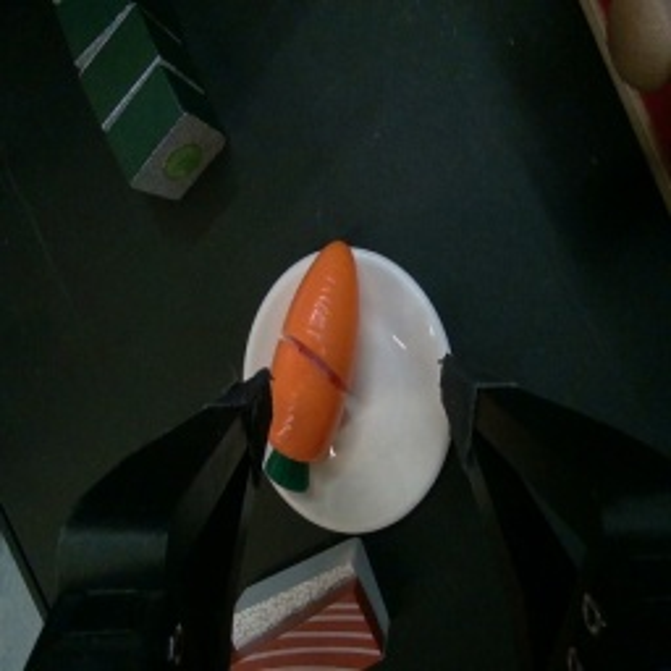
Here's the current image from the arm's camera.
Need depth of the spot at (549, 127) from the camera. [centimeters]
18.5 cm

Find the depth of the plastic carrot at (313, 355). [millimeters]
182 mm

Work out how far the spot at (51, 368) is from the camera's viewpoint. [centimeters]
27.3 cm

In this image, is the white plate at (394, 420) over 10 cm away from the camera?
Yes

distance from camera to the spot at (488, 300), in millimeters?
195 mm

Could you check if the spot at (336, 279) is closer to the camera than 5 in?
No

